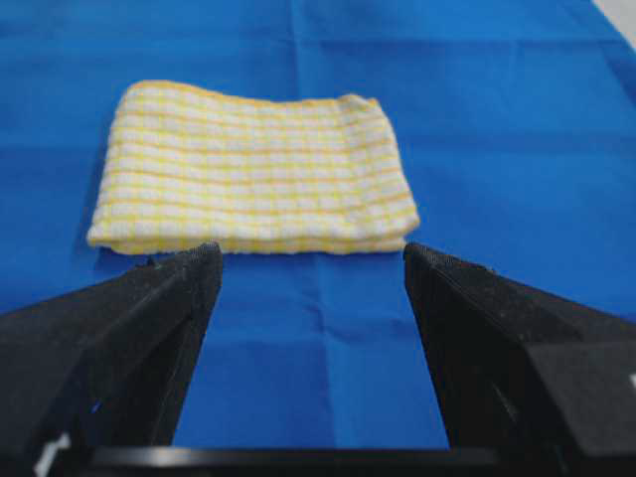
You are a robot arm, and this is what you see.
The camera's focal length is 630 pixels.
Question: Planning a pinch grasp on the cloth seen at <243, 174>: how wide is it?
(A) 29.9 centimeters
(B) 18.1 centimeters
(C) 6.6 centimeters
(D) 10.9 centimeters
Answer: B

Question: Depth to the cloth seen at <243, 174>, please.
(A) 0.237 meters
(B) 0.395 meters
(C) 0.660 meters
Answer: B

